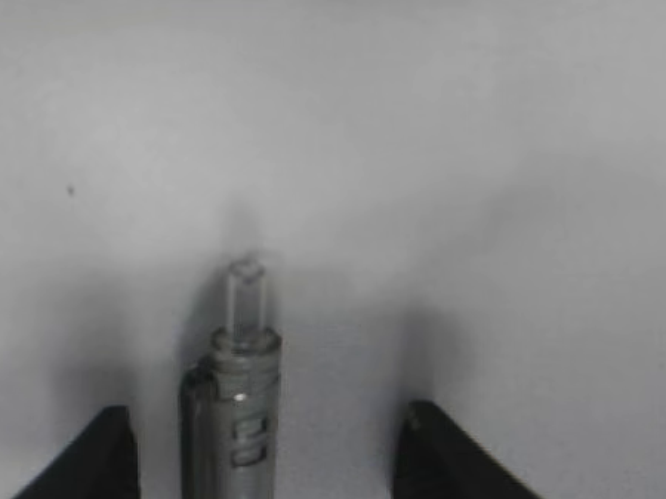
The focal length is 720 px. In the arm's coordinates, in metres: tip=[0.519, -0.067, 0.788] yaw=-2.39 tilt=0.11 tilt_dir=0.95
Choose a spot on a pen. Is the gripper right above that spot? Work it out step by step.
Pen: at (239, 495)
Where the gripper would land: (262, 424)
Error right in the image ≈ -0.003 m
Error up in the image ≈ -0.006 m
Image right, in the arm's axes = (cos(yaw), sin(yaw)) = (cos(-2.39), sin(-2.39)) = (-0.731, -0.683)
Image up, in the arm's axes = (-sin(yaw), cos(yaw)) = (0.683, -0.731)
Move = error right × image right + error up × image up = -0.003 × (-0.731, -0.683) + (-0.006) × (0.683, -0.731) = (-0.002, 0.006) m
New position = tip + move = (0.519, -0.067) + (-0.002, 0.006) = (0.517, -0.061) m
Distance to move = √((-0.002)² + 0.006²) = 0.006 m
Lined up (within 0.02 m)? 0.006 < 0.02, so yes
